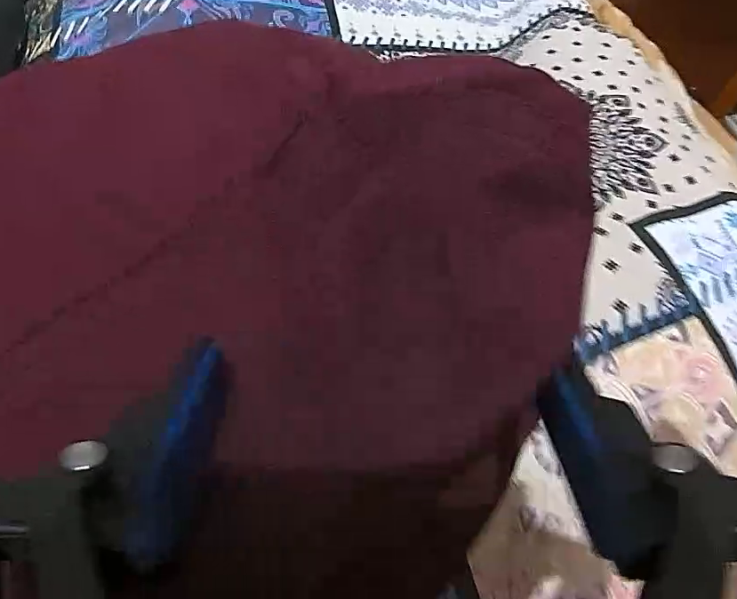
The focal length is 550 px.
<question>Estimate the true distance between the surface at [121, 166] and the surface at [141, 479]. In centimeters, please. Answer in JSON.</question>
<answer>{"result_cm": 10.7}</answer>
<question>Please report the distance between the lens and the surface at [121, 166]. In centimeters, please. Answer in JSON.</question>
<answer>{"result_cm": 15.0}</answer>
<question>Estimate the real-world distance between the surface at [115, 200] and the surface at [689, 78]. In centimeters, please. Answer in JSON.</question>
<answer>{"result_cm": 161.6}</answer>
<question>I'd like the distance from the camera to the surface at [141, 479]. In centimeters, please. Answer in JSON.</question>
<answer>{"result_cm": 7.6}</answer>
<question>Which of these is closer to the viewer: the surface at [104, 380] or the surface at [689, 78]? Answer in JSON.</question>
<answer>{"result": "surface at [104, 380]"}</answer>
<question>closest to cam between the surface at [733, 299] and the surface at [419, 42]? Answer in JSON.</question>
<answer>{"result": "surface at [733, 299]"}</answer>
